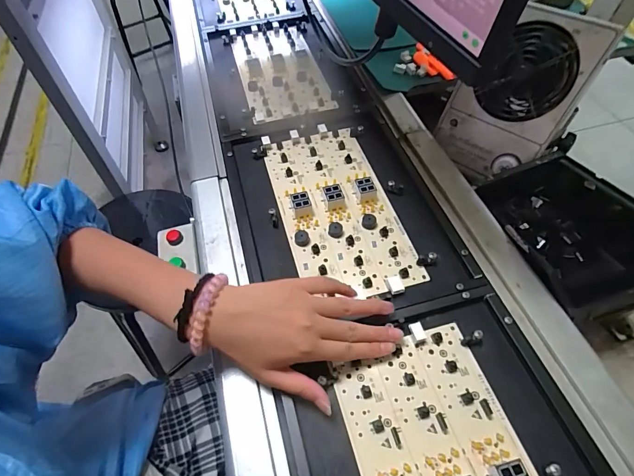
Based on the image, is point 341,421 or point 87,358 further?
point 87,358

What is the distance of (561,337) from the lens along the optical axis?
0.342 metres

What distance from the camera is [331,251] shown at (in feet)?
1.359

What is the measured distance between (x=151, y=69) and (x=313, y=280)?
2013 millimetres

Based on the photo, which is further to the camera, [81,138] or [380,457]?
[81,138]

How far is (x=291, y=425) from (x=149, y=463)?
0.250 meters

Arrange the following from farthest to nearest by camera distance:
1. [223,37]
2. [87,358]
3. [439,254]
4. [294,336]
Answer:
[87,358]
[223,37]
[439,254]
[294,336]

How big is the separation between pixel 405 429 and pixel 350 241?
19.3cm

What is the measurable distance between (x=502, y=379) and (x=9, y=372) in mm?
421

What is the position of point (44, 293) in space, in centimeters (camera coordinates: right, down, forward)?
(-23.2, 4.7, 30.1)

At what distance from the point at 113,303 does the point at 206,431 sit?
356 millimetres

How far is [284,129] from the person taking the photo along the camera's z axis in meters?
0.522

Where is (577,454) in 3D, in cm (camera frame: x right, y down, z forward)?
(20.5, 17.0, 29.8)

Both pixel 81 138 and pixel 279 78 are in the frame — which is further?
pixel 81 138

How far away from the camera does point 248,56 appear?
0.658 meters

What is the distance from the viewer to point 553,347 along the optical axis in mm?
339

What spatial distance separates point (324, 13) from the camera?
729mm

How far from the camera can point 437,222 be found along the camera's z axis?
0.429m

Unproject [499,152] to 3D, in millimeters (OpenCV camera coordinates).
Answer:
(247, -116, 507)

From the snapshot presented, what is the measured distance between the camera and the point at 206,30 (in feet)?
2.213

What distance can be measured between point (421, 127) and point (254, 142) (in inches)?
9.26

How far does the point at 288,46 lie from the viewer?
26.51 inches

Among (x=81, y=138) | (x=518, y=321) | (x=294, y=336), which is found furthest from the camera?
(x=81, y=138)
